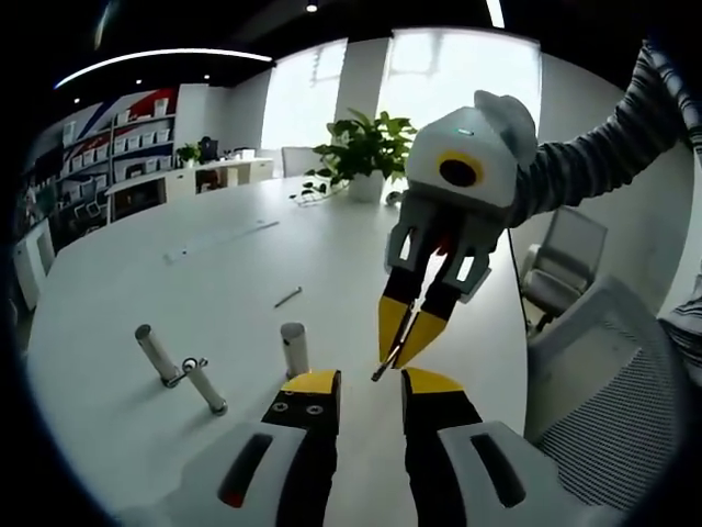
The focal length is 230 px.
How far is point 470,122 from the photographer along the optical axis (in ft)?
0.344

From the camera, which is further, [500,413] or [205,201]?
[205,201]

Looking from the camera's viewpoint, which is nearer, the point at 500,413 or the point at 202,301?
the point at 500,413

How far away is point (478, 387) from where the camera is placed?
205 millimetres

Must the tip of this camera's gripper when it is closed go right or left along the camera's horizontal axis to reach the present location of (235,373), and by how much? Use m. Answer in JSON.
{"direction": "left", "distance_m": 0.130}

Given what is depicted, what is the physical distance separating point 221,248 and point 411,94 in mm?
2726

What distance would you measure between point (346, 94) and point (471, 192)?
312.2 cm

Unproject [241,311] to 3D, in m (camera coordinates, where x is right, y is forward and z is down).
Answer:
(-0.158, 0.264, 0.055)

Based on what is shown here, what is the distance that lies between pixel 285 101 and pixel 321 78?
84.8 centimetres

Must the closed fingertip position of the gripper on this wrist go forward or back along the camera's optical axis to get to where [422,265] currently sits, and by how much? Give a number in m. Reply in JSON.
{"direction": "forward", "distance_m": 0.051}

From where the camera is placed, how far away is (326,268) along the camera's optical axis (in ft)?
1.270

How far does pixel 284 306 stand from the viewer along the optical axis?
28.6 cm

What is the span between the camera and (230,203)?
691mm

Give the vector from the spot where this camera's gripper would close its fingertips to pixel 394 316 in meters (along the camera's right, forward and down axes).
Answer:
(0.016, 0.040, -0.025)

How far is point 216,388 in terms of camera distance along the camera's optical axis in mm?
164

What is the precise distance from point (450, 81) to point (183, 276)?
9.396 ft

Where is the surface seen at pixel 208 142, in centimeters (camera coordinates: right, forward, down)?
(-242.3, 261.1, -195.0)

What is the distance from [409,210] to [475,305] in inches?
9.77

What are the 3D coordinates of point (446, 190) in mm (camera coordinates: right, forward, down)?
(54, 142, -51)

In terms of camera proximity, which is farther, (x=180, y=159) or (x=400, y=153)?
(x=180, y=159)

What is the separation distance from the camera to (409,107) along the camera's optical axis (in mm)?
2181

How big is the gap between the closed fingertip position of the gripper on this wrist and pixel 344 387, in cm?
10.0

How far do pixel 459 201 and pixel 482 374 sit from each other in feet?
0.636

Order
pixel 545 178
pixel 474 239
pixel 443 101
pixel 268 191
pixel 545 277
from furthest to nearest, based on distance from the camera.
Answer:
pixel 443 101 > pixel 545 277 > pixel 268 191 > pixel 545 178 > pixel 474 239

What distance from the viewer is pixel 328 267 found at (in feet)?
1.283

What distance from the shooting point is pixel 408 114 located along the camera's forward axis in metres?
2.226

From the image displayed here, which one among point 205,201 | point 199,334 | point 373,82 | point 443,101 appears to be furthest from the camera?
point 373,82
